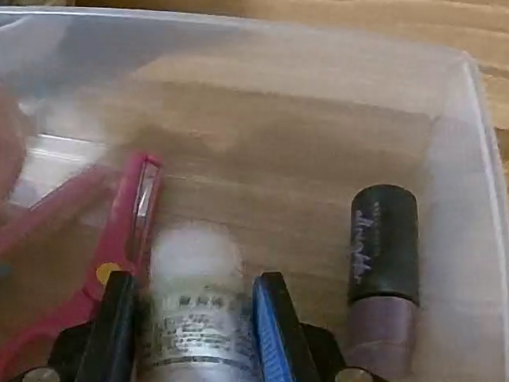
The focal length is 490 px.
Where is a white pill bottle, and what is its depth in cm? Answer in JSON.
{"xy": [198, 374], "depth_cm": 9.6}
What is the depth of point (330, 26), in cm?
27.3
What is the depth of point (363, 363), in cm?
14.0
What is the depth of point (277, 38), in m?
0.17
